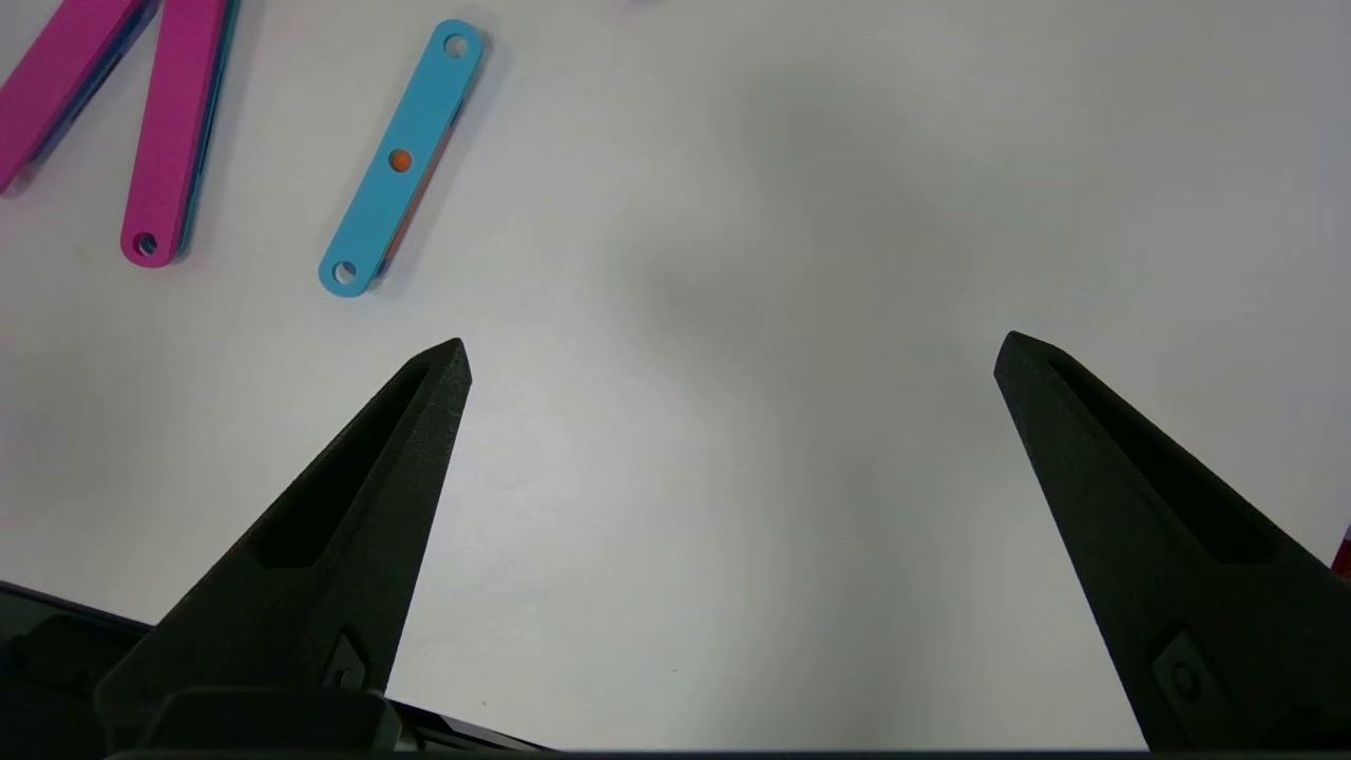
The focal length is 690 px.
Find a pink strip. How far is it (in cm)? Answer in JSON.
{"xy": [171, 130], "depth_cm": 26.8}
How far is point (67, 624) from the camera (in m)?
0.37
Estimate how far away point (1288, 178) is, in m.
0.31
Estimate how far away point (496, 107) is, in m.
0.28
